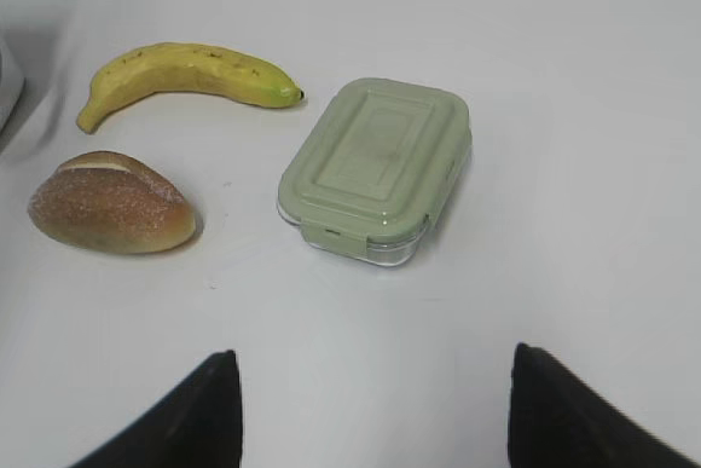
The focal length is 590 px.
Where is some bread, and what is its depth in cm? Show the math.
Pixel: (109, 203)
Edges: (105, 252), (124, 155)
Apparent span = √((124 − 105)² + (252 − 155)²) = 99 px
Actual span ≈ 7.0 cm
Depth = focal length × actual span / apparent span = 590 × 7.0 / 99 = 41.7 cm
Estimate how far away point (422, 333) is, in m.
0.38
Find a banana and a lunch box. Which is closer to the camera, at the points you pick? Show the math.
Banana: pixel (185, 75), depth ≈ 51.6 cm
Lunch box: pixel (377, 167), depth ≈ 38.5 cm
Depths: 38.5 < 51.6
Answer: lunch box
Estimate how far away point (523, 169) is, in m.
0.45
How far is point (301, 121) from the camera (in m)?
0.50
